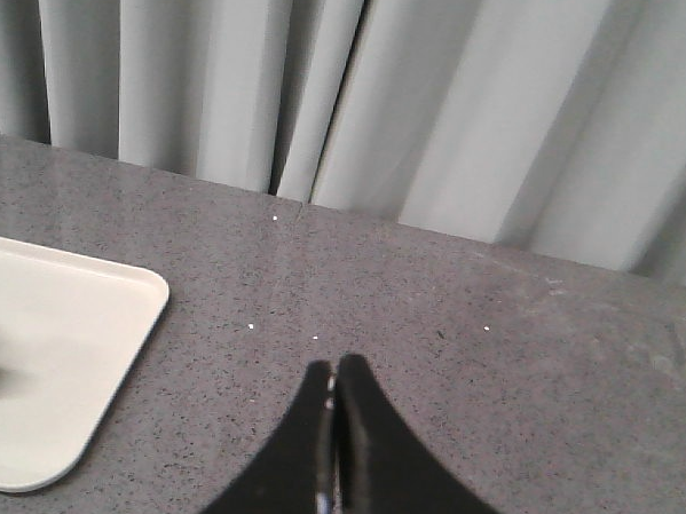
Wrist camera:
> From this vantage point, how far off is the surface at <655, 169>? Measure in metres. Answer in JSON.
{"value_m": 0.646}
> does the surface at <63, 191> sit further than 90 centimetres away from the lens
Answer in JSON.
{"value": false}
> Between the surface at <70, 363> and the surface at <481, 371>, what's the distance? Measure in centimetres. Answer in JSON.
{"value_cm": 34.3}
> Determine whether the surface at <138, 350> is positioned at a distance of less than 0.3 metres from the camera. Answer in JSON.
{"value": false}
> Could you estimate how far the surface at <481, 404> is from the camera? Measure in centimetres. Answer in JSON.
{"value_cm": 48.3}
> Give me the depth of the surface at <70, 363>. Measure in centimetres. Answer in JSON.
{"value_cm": 42.6}
